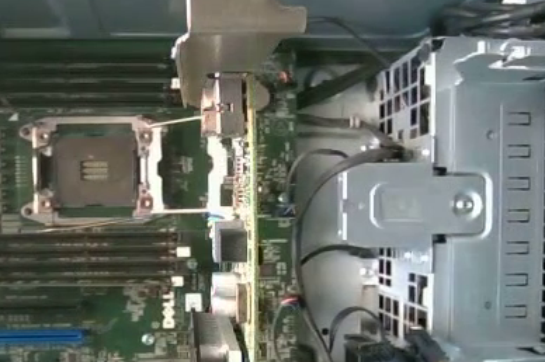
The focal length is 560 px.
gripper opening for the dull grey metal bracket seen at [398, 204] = 48 mm.
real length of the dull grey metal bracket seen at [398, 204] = 84 mm.
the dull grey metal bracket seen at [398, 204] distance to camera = 319 mm.
